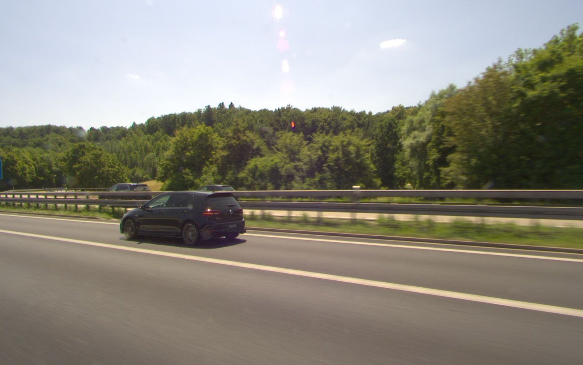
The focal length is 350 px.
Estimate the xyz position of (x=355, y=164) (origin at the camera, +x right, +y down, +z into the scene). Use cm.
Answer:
(602, -167, 3276)

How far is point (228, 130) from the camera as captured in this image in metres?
41.5

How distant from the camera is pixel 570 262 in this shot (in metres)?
6.99

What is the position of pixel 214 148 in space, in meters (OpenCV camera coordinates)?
(-10.24, -4.33, 46.49)

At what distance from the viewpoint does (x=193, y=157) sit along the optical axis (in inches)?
1730

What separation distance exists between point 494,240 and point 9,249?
12.4 metres

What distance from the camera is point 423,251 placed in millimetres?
8245

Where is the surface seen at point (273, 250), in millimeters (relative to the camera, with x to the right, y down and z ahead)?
(-446, 1601, 8581)

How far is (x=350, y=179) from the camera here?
31795 millimetres

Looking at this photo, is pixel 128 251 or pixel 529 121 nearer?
pixel 128 251

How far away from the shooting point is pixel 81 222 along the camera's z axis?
54.4ft

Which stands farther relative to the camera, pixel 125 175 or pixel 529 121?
pixel 125 175

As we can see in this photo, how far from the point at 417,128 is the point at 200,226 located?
150 ft

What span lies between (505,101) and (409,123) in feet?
88.7

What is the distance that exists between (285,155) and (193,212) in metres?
27.1

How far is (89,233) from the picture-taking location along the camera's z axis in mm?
11994

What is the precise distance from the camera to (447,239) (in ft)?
31.2

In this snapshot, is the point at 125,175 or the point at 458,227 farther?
the point at 125,175

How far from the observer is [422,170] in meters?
46.3

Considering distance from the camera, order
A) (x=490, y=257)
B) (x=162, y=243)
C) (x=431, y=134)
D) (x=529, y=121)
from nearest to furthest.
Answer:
1. (x=490, y=257)
2. (x=162, y=243)
3. (x=529, y=121)
4. (x=431, y=134)

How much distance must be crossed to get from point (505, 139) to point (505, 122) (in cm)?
125

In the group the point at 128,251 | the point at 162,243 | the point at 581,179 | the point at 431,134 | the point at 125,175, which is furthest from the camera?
the point at 125,175

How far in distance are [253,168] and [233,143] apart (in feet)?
14.8
